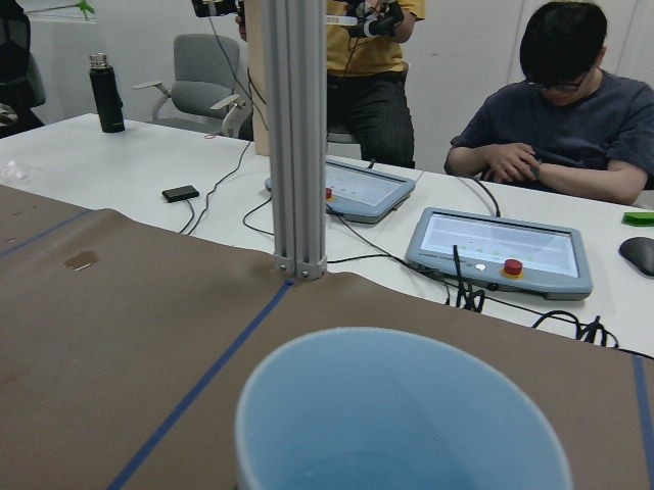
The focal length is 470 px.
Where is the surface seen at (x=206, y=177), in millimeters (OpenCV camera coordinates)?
(-304, -168, 1193)

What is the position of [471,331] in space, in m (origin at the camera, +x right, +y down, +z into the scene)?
(0.166, 0.101, 0.541)

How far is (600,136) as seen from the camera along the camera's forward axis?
126.8 centimetres

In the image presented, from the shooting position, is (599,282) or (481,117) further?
(481,117)

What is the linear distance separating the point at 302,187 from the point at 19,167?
1.008 m

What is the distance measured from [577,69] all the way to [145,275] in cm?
115.9

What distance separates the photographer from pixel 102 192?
1.103 meters

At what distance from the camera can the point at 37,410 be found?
435mm

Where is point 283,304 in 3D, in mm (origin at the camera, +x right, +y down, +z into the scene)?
(-53, 75, 577)

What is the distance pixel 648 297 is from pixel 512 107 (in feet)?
2.550

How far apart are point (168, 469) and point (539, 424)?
0.320m

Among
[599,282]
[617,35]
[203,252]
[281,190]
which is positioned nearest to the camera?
[281,190]

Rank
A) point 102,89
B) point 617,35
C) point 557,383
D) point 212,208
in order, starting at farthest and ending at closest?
point 617,35 > point 102,89 > point 212,208 > point 557,383

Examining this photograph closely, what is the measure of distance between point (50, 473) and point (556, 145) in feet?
4.443

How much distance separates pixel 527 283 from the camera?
75.4cm

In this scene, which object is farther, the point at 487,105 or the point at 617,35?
the point at 617,35

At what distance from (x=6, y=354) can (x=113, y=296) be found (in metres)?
0.127

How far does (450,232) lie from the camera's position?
897 millimetres

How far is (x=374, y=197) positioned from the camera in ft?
3.408

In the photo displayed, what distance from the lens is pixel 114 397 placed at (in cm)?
44.9

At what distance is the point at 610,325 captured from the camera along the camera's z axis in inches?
28.20

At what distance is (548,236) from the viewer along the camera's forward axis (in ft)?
2.903

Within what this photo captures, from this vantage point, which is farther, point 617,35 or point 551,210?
point 617,35
